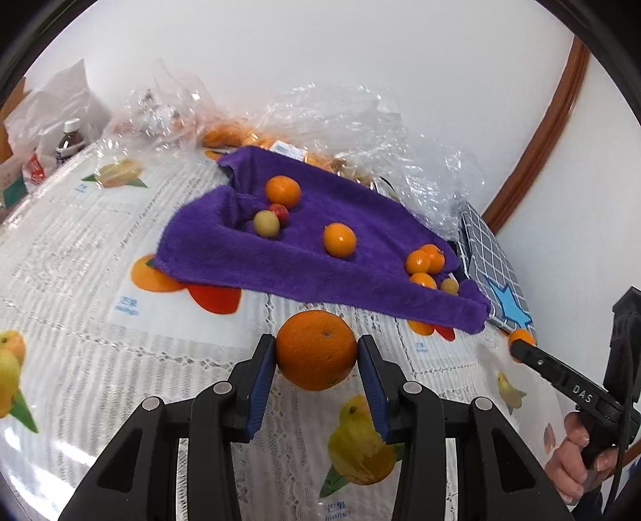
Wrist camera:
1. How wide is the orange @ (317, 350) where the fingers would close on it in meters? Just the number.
0.038
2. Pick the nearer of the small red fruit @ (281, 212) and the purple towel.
purple towel
